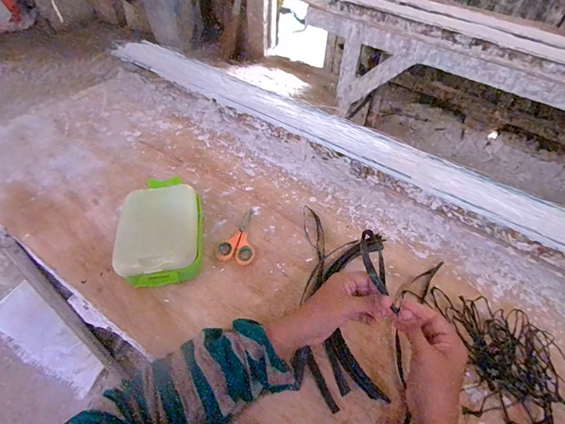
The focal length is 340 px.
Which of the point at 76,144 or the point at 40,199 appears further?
the point at 76,144

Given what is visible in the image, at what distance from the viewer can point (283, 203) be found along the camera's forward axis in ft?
2.088

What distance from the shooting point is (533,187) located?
2024 millimetres

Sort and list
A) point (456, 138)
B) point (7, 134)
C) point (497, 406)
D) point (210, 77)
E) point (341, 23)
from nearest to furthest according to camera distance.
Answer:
point (497, 406)
point (7, 134)
point (210, 77)
point (341, 23)
point (456, 138)

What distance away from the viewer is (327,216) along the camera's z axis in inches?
24.20

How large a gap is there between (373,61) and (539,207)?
1.064 meters

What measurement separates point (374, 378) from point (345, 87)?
4.570 feet

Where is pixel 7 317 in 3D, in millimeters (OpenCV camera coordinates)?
(-1020, 392, 1248)

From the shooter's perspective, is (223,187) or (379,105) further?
(379,105)

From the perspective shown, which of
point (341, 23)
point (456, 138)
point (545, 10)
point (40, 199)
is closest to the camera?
point (40, 199)

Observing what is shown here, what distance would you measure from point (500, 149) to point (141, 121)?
7.160ft

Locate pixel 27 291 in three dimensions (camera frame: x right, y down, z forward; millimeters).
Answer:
(-992, 309, 1309)

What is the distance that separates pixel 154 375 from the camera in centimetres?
36.4

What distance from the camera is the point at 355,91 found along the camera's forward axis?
1.555m

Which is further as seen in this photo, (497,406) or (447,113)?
(447,113)

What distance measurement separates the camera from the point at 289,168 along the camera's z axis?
0.701m

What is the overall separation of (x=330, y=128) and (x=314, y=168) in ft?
0.301

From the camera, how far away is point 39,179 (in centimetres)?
64.2

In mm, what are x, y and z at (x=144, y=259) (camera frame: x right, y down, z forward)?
(-191, 65, 465)

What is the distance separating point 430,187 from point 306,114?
11.88 inches

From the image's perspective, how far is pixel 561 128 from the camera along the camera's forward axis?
2.090 metres

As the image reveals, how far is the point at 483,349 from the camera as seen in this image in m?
0.456

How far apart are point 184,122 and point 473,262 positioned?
2.171ft
